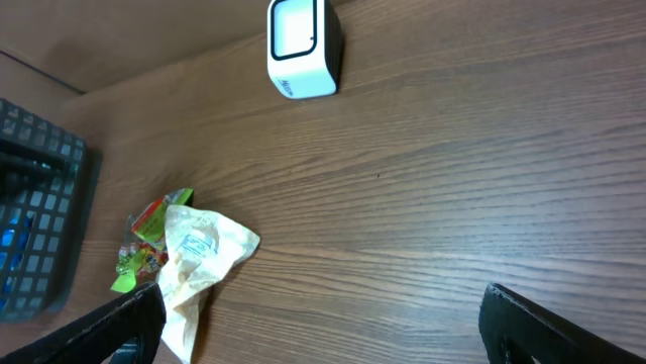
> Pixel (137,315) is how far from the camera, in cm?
about 8.2 cm
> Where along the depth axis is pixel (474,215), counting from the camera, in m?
about 0.325 m
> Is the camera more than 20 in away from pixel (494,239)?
no
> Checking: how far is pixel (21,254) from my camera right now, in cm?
about 52.7 cm
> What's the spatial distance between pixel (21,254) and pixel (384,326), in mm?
about 583 mm
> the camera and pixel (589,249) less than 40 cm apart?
yes
